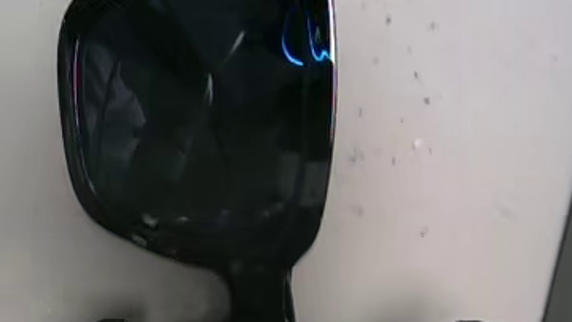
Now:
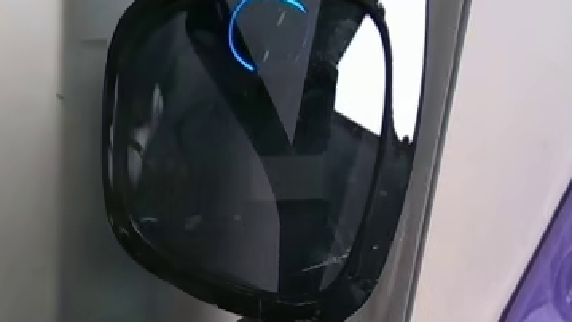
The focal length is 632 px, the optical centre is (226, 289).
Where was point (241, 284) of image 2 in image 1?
moved
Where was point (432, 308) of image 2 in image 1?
out of view
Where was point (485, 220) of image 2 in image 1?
out of view
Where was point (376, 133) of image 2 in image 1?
out of view
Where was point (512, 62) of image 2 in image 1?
out of view
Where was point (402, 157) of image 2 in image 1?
moved
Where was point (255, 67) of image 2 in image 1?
out of view
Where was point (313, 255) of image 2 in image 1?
moved
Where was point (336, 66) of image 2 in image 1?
out of view
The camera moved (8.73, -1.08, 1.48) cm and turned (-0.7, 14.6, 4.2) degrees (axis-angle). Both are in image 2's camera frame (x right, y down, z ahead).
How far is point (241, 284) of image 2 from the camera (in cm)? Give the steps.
In image 1: it moved, so can't triangulate
Estimated depth ≈ 12.0 cm
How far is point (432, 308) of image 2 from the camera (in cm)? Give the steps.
In image 1: out of view, so can't triangulate
Estimated depth ≈ 25.0 cm
